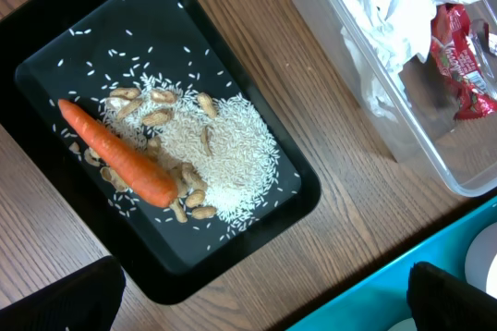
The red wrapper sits 9.7 inches from the gripper's fingertips.
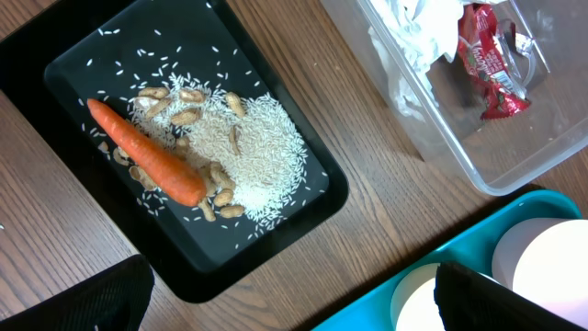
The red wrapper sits 10.3 inches from the gripper's fingertips.
